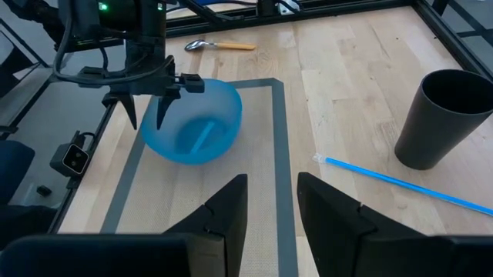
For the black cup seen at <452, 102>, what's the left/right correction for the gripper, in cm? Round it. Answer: right 26
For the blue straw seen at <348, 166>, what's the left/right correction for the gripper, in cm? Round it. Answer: right 14
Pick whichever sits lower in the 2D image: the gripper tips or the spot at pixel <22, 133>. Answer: the gripper tips
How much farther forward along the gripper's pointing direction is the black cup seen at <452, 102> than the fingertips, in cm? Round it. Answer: 22
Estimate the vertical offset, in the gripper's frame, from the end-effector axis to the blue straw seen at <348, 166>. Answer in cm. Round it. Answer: down 12
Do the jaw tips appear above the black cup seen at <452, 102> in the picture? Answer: no
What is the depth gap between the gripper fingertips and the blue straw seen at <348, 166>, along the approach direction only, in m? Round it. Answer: 0.25
